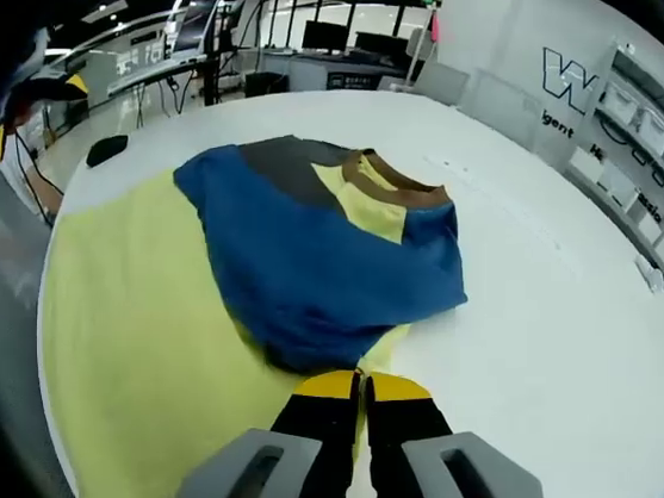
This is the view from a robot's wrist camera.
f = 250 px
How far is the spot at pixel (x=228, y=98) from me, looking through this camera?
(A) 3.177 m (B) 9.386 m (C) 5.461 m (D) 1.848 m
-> (A)
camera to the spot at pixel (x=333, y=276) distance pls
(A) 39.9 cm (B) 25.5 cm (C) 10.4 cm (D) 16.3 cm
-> (D)
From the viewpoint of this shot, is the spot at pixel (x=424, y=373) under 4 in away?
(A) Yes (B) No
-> (B)
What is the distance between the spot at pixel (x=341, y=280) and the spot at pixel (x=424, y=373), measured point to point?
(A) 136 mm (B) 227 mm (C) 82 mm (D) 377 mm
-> (C)
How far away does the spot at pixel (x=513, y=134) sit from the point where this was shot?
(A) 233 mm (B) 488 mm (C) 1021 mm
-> (C)
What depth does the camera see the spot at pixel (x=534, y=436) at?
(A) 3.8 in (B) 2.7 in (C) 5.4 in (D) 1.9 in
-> (A)
